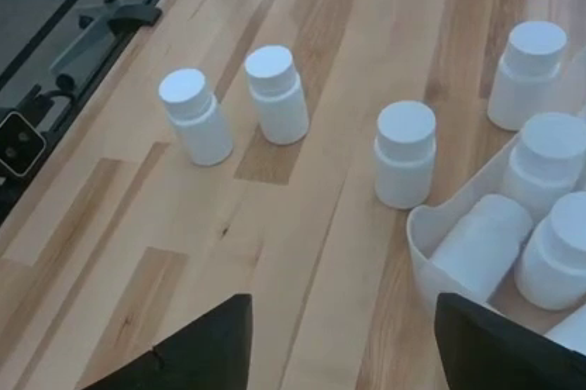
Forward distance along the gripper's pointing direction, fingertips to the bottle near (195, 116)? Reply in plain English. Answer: About 25.0 centimetres.
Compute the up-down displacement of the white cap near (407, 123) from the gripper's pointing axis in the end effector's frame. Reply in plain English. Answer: It's 2.0 centimetres up.
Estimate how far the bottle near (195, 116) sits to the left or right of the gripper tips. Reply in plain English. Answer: It comes to 9.0 centimetres left.
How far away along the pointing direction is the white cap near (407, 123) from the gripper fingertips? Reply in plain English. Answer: 19.1 centimetres from the fingertips.
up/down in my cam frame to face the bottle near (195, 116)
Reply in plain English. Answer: Go up to aim at the bottle near (195, 116).
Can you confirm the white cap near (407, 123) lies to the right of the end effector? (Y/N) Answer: Y
